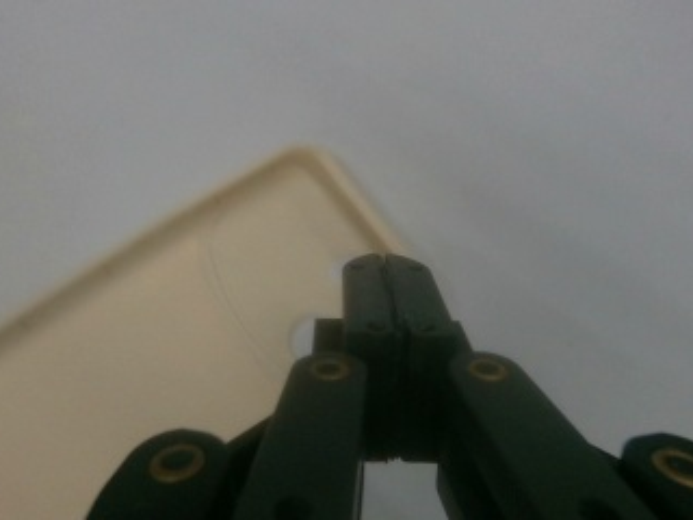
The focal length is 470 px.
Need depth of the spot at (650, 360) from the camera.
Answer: Close to 5.6 in.
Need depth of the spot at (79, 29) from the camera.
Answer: Close to 7.8 in.
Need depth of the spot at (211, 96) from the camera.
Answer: Close to 7.3 in.
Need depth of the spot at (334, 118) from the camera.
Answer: Close to 7.0 in.
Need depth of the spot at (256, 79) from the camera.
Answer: Close to 7.3 in.
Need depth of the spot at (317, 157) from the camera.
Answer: Close to 6.8 in.
